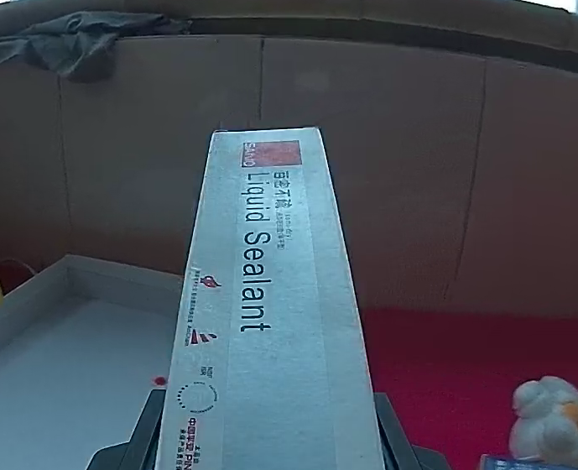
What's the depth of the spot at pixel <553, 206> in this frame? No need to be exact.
46 cm
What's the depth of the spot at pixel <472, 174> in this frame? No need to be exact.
45 cm
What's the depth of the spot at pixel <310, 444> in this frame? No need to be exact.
9 cm
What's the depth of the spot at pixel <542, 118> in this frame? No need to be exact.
43 cm
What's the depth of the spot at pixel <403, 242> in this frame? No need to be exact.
48 cm
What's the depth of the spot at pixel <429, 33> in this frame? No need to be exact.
45 cm
